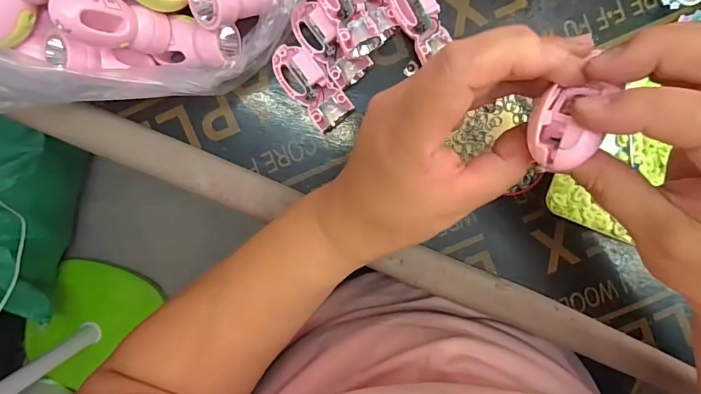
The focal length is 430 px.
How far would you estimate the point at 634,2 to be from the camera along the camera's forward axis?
0.33 metres

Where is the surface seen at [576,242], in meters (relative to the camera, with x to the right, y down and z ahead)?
(0.178, 0.036, 0.341)

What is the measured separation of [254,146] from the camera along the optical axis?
1.106ft

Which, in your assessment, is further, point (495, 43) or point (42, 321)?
point (42, 321)

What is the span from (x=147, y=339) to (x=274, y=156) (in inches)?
6.16

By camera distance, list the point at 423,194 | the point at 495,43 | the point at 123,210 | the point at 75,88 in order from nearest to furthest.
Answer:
the point at 495,43 → the point at 423,194 → the point at 75,88 → the point at 123,210

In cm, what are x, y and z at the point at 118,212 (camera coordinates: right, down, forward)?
(-58.1, 3.8, 108.2)

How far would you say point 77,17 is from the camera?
24.7cm

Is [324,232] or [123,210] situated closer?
[324,232]

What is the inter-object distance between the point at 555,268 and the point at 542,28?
0.18 meters

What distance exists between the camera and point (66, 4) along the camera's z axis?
0.25 meters

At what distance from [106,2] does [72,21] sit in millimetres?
23

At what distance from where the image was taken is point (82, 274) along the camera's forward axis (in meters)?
1.05

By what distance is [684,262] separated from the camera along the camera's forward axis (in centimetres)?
18.9

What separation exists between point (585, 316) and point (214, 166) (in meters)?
0.31

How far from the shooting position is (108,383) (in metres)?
0.28

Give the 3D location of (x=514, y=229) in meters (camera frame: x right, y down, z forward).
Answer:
(0.130, 0.025, 0.343)

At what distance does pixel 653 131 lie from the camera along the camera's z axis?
0.540 ft

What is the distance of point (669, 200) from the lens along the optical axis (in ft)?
0.62

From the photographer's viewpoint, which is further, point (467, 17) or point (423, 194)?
point (467, 17)

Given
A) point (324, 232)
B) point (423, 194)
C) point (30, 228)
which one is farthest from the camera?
point (30, 228)

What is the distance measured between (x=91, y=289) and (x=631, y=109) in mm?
1206

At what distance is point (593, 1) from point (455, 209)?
0.752ft
